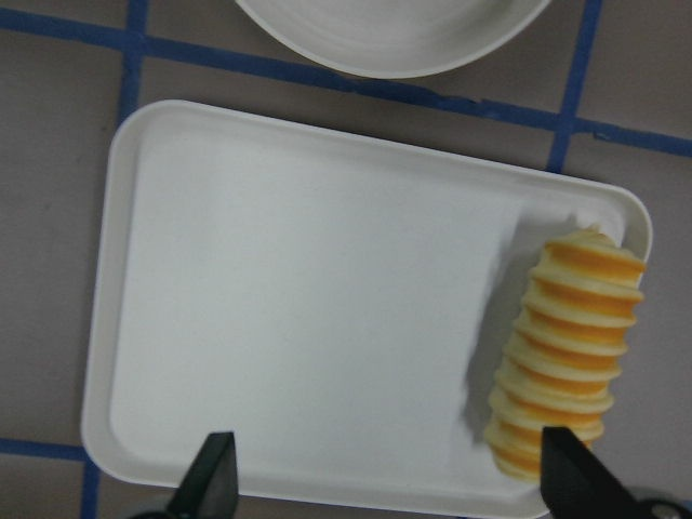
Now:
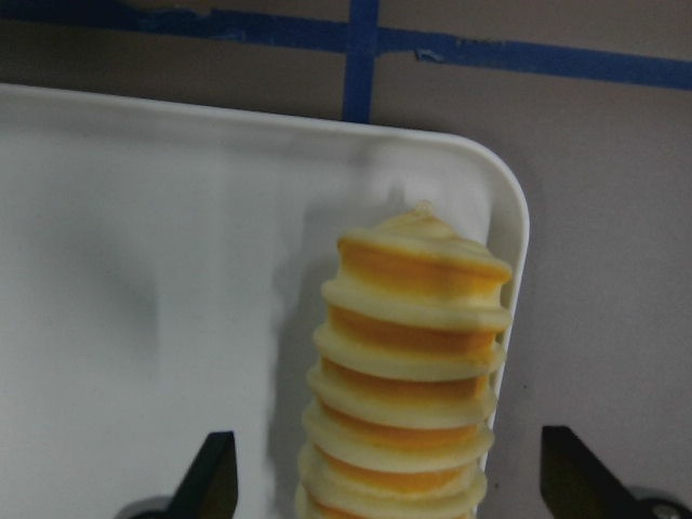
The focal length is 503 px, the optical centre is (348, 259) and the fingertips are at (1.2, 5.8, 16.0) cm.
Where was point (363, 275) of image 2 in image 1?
[570, 264]
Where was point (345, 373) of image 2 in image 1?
[550, 321]
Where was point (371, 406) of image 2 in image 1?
[567, 340]
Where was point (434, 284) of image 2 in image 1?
[611, 272]
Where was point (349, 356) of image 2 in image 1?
[558, 311]
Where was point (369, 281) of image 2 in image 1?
[572, 268]
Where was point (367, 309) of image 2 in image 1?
[573, 284]
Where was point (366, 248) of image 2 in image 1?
[571, 249]
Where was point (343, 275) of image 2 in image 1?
[551, 263]
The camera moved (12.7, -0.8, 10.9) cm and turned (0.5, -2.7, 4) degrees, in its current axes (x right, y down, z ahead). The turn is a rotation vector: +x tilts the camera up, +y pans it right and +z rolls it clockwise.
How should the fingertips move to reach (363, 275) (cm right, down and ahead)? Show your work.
Match in image 1: (570, 264)
Lens distortion: small
With the camera's turn undone = (570, 264) rotated by (-0.5, 2.7, -4) degrees = (599, 252)
Parallax in x = 599 - 363 = 236 px
Pixels from centre = 599 - 348 = 251 px
Depth = (focal length * move right - pixels from centre * move ahead) / parallax = (503 * 12.7 - 251 * 10.9) / 236 = (6388.1 - 2735.9) / 236 = 3652.2 / 236 = 15.5 cm
Right of the camera = (x - centre x) * depth / focal length = (363 - 348) * 15.5 / 503 = 0.5 cm
Down from the camera = (y - centre y) * depth / focal length = (275 - 259) * 15.5 / 503 = 0.5 cm
Offset = (right, down, depth) - fingertips = (0.5, 0.5, 15.5) - (1.2, 5.8, 16.0) = (-0.7, -5.3, -0.5) cm
Would the fingertips close on that exact spot? no
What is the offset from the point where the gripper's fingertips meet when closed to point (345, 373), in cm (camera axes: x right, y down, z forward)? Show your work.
Match in image 1: (550, 321)
Lens distortion: small
With the camera's turn undone = (550, 321) rotated by (-0.5, 2.7, -4) degrees = (582, 311)
Parallax in x = 582 - 345 = 237 px
Pixels from centre = 582 - 348 = 234 px
Depth = (focal length * move right - pixels from centre * move ahead) / parallax = (503 * 12.7 - 234 * 10.9) / 237 = (6388.1 - 2550.6) / 237 = 3837.5 / 237 = 16.2 cm
Right of the camera = (x - centre x) * depth / focal length = (345 - 348) * 16.2 / 503 = -0.1 cm
Down from the camera = (y - centre y) * depth / focal length = (373 - 259) * 16.2 / 503 = 3.7 cm
Offset = (right, down, depth) - fingertips = (-0.1, 3.7, 16.2) - (1.2, 5.8, 16.0) = (-1.3, -2.1, 0.2) cm
Would the fingertips close on that exact spot? no
